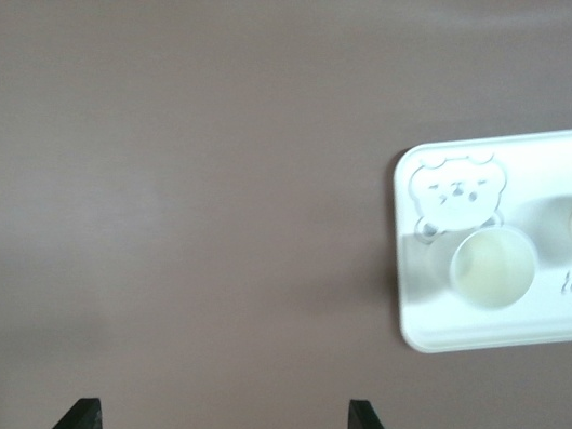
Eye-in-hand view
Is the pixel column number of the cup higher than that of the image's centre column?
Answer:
yes
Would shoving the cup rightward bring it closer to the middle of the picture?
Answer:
no
